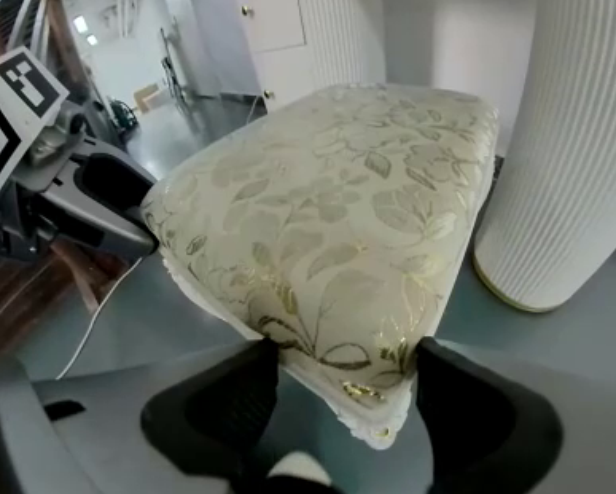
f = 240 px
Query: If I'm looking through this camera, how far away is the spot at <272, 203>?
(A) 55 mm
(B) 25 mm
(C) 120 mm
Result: C
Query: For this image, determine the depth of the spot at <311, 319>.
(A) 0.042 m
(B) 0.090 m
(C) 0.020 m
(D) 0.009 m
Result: B
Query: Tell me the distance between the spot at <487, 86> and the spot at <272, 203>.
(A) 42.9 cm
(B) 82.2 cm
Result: B
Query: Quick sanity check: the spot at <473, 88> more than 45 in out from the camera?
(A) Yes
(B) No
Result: B
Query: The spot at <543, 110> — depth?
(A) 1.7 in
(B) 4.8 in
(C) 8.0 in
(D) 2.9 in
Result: C
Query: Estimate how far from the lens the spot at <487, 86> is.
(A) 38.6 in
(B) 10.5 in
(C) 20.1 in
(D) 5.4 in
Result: C
